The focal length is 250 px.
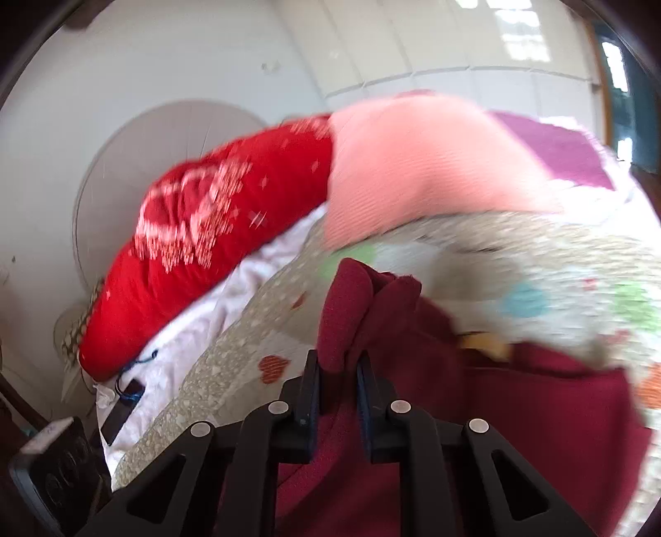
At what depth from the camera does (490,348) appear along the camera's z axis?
209 mm

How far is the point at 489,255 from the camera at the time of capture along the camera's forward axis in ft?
0.95

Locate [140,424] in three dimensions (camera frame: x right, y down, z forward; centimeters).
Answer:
(-34.3, 23.7, 31.6)

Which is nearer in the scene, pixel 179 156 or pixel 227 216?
pixel 227 216

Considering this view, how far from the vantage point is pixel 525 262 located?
0.844ft

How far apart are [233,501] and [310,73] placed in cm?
249.2

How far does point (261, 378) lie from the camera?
0.31m

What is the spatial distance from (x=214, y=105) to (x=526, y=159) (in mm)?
1691

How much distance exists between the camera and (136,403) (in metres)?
0.36

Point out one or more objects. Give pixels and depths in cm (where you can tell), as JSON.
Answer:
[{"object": "round pale fan", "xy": [123, 177]}, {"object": "bright red cushion", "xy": [206, 247], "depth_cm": 44.8}, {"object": "ribbed salmon-pink cloth", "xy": [421, 165], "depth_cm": 31.9}]

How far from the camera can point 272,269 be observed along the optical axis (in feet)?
1.55

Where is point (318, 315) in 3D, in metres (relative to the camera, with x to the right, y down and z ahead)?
(-0.018, 0.031, 0.347)

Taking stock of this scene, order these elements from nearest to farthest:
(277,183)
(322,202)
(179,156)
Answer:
(277,183), (322,202), (179,156)

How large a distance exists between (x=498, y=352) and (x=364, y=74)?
7.001 ft

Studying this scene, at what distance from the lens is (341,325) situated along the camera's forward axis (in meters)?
0.11

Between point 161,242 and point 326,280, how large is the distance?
0.34 metres

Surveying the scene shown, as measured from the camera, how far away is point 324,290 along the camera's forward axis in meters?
0.37

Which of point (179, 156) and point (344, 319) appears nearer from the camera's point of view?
point (344, 319)
